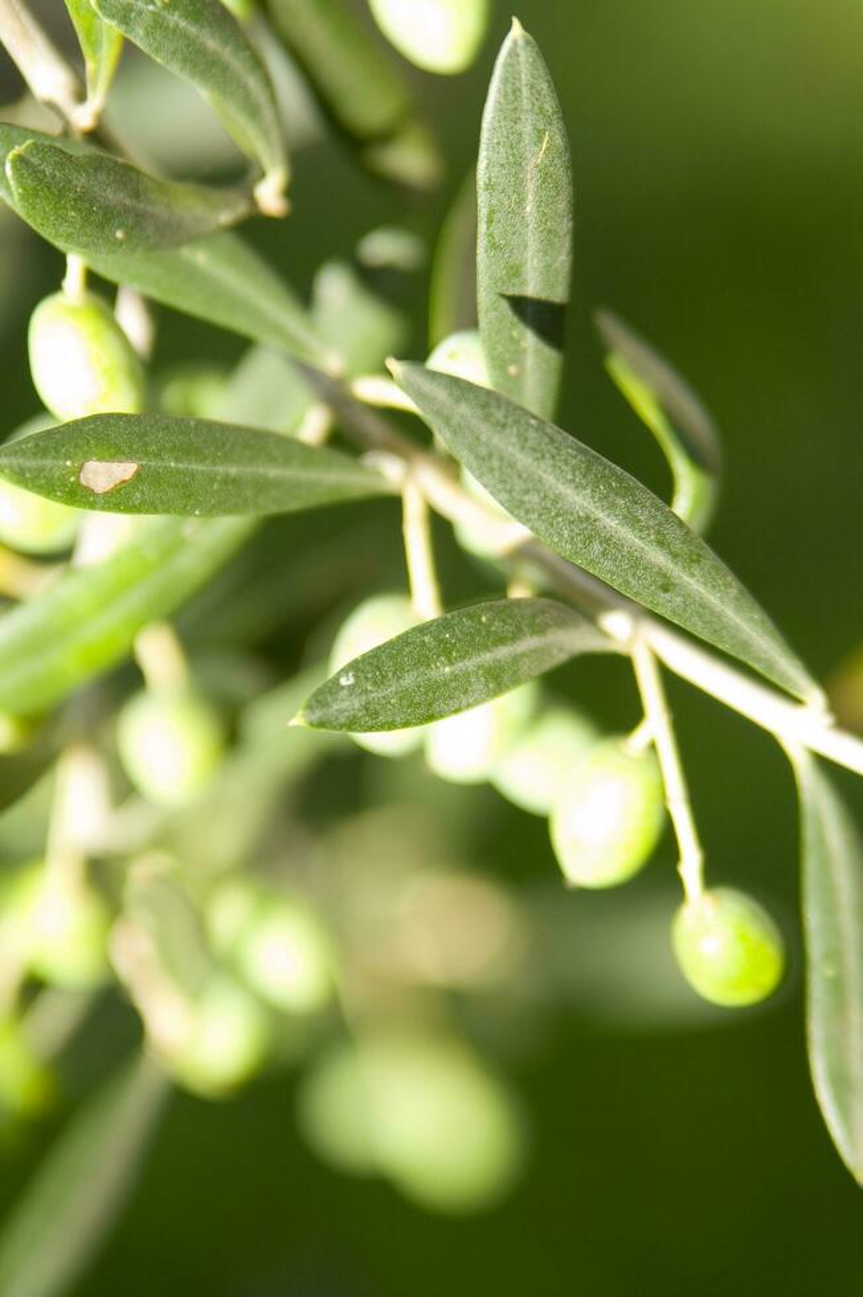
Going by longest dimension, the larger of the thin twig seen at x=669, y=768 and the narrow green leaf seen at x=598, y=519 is the narrow green leaf.
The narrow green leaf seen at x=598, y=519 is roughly 1.0 centimeters across.
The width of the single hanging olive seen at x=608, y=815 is 1.2 centimeters.
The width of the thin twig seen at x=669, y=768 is 0.2 centimeters.
